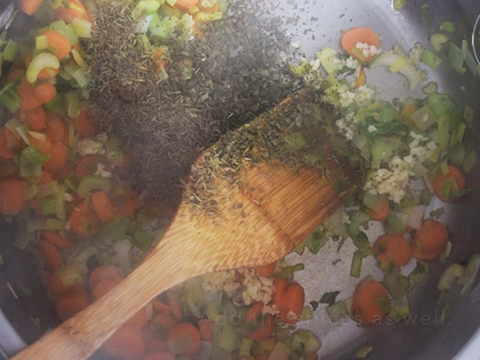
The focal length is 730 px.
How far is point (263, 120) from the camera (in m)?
0.29
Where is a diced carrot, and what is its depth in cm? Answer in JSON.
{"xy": [369, 303], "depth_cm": 30.9}
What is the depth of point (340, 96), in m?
0.31
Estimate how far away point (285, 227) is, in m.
0.29
